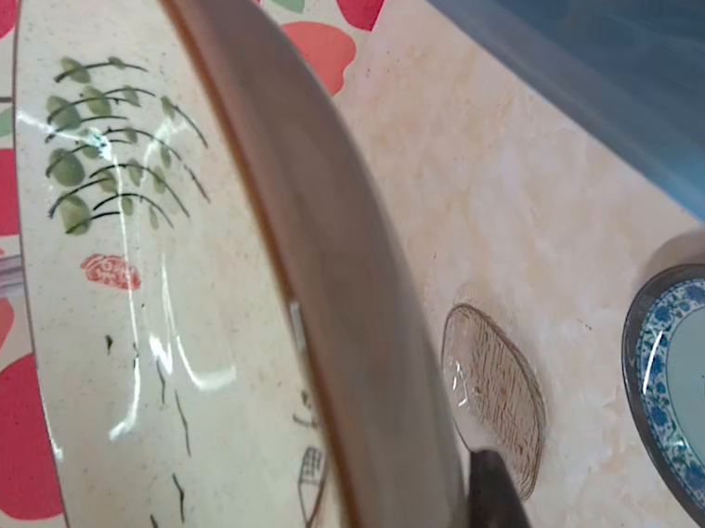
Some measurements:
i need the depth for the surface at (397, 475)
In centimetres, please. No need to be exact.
That's 7 centimetres.
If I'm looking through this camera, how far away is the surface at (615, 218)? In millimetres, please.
Maybe 388 millimetres.
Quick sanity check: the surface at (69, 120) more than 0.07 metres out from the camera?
yes
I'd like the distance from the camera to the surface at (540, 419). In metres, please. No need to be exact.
0.52 metres or so.
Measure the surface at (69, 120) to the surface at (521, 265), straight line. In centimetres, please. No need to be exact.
Around 39 centimetres, point to point.
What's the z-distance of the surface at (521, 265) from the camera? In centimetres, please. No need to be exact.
Its depth is about 50 centimetres.
